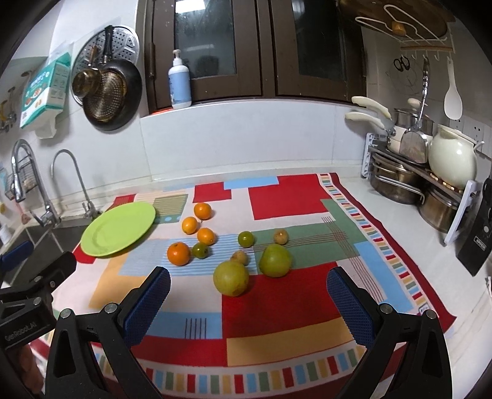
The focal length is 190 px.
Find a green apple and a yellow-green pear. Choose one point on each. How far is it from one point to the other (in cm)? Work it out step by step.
Green apple: at (275, 260), depth ≈ 25.1 cm
Yellow-green pear: at (231, 278), depth ≈ 22.8 cm
Offset across the image ≈ 6.1 cm
Depth offset = 25.1 − 22.8 = 2.3 cm
Straight-line distance = √(offset across the image² + depth offset²) = √(6.1² + 2.3²) = 6.5 cm
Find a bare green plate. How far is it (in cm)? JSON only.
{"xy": [118, 227], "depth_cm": 38.9}
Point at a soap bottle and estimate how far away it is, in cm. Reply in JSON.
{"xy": [179, 81], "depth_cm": 40.0}
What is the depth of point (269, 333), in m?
0.19
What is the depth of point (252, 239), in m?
0.33
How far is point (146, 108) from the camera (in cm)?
45.9
